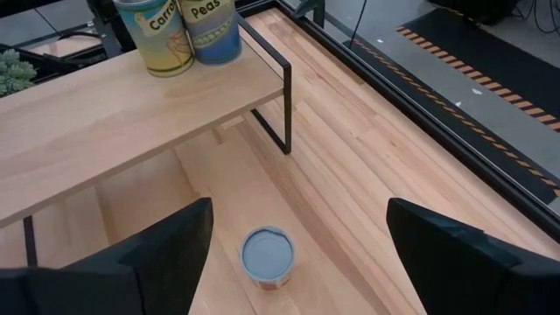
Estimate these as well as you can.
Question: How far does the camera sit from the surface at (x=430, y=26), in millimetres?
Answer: 2133 mm from the camera.

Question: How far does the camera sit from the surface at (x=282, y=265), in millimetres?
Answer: 329 mm from the camera.

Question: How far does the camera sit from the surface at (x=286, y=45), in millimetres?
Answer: 652 mm from the camera.

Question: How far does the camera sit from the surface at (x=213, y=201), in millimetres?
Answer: 436 mm from the camera.

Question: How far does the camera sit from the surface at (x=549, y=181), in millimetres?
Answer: 1359 mm from the camera.

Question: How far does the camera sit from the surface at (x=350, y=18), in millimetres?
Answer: 2275 mm from the camera.

